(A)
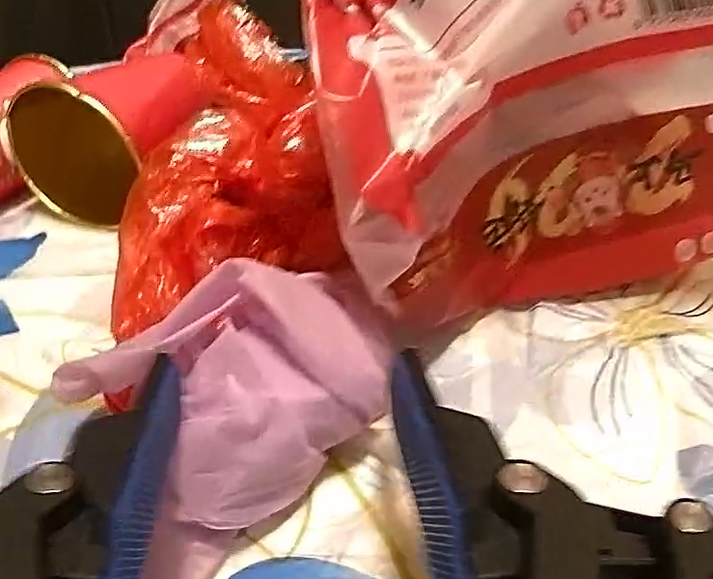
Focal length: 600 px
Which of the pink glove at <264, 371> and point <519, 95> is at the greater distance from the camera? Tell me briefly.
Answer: Point <519, 95>, I'd say.
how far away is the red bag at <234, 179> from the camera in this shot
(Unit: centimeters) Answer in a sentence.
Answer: The depth is 17.3 cm.
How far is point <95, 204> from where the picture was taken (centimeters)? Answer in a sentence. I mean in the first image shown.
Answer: The depth is 23.6 cm.
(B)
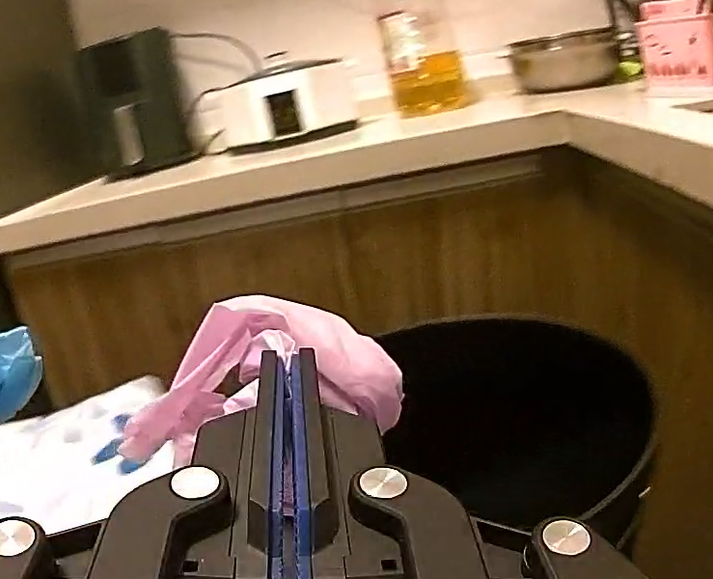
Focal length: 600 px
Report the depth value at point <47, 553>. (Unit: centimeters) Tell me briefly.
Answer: Looks like 6.8 cm.
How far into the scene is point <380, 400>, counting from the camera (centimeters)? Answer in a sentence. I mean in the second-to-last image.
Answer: The depth is 13.7 cm.
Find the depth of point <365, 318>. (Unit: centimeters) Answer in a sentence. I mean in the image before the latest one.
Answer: The camera is 15.2 cm from point <365, 318>.
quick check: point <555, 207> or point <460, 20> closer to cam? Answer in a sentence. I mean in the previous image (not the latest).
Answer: That's point <460, 20>.
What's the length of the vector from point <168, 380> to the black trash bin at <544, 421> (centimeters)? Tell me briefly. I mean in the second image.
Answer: About 73.1 cm apart.
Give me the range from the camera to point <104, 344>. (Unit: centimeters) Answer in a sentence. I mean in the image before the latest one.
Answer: I'd estimate 17.7 cm.
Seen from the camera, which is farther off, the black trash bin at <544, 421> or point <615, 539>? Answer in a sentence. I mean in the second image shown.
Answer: The black trash bin at <544, 421> is the farther one.
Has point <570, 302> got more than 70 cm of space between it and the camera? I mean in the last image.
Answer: Yes
